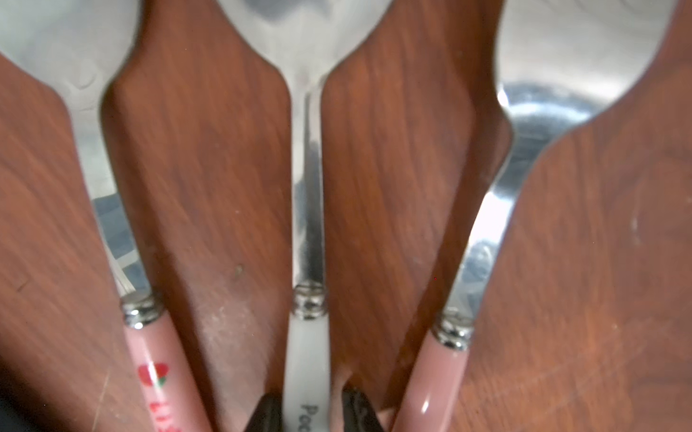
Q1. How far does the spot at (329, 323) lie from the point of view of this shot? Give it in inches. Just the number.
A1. 3.1

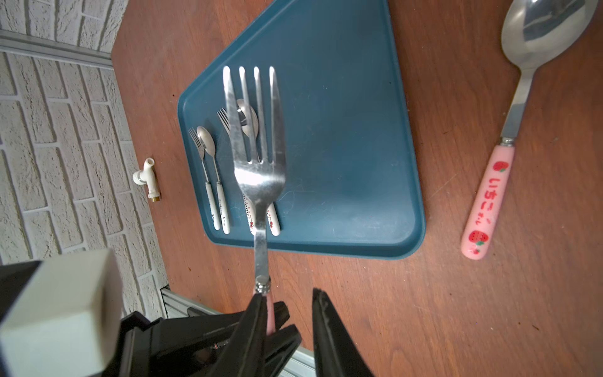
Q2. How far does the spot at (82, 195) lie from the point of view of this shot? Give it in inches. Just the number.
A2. 25.3

